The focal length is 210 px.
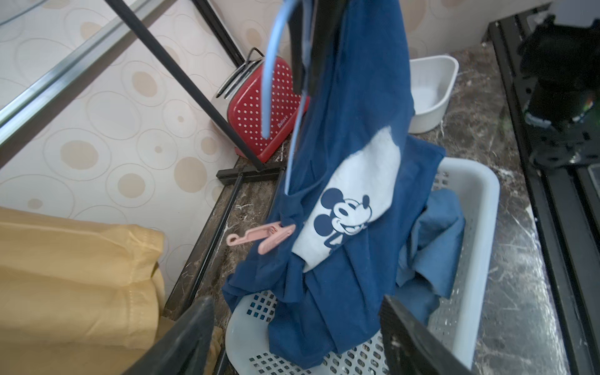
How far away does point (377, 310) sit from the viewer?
245 mm

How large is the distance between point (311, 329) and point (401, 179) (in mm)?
225

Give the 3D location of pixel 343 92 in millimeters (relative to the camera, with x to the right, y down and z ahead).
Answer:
(43, -85, 200)

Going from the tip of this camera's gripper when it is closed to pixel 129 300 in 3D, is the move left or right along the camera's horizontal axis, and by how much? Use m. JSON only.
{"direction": "left", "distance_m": 0.133}

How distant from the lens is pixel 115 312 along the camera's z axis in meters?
0.16

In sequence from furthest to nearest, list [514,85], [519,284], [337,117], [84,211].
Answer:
1. [84,211]
2. [514,85]
3. [519,284]
4. [337,117]

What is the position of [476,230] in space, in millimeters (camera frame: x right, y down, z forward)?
(195, 45, 228)

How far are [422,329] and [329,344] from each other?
25.0 centimetres

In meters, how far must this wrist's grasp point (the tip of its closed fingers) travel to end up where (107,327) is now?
0.16

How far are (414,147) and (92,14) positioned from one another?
2.339ft

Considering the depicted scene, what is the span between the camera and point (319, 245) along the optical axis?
0.874ft

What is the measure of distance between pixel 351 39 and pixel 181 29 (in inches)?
27.15

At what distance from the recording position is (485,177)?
24.7 centimetres

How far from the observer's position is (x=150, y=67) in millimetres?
564

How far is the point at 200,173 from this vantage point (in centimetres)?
68.1

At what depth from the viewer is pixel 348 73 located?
0.627 ft

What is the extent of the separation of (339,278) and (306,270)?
0.148 feet

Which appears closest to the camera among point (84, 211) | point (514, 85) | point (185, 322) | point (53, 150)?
point (185, 322)

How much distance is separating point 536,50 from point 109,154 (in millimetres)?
795

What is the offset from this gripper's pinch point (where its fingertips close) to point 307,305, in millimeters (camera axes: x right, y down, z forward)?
(14, 105, 199)

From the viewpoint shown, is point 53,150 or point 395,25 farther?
point 53,150

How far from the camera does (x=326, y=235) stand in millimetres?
263

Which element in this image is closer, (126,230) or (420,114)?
(126,230)

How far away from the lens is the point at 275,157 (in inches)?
25.61

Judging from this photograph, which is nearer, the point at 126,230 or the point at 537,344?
the point at 126,230

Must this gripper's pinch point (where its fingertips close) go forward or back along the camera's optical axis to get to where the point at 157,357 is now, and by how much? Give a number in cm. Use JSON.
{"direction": "back", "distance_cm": 3.4}

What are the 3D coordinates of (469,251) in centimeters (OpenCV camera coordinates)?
(18.6, 6.5, 22.7)
